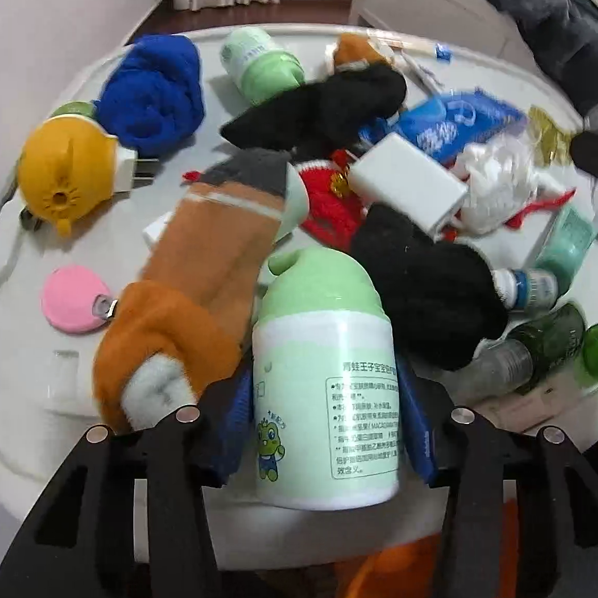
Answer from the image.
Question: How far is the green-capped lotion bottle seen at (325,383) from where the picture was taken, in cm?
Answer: 8.0 cm

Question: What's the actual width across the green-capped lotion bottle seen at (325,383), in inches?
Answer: 1.7 in

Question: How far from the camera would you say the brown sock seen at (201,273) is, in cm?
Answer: 9.8 cm

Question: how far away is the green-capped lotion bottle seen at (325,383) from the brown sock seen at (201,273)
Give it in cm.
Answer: 5.3 cm

